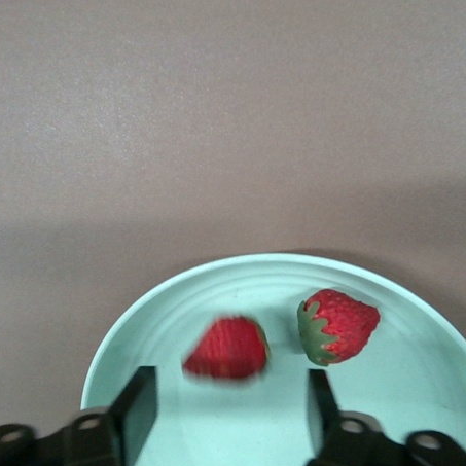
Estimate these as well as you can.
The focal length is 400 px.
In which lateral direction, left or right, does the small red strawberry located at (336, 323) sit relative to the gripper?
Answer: right
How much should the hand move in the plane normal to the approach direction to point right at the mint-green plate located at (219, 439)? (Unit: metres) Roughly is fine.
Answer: left 0.01 metres, down 0.04 metres
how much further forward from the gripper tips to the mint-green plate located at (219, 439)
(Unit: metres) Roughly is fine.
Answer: 0.05 metres
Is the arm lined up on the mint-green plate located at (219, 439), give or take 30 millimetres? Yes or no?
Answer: no
